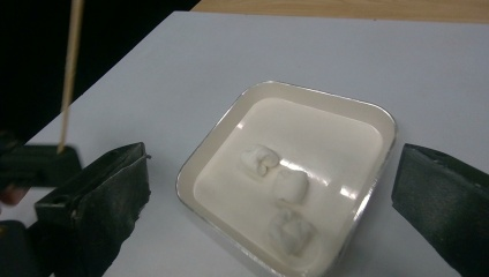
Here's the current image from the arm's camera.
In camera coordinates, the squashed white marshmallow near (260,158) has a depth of 22 cm.
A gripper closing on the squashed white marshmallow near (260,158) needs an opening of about 3 cm.
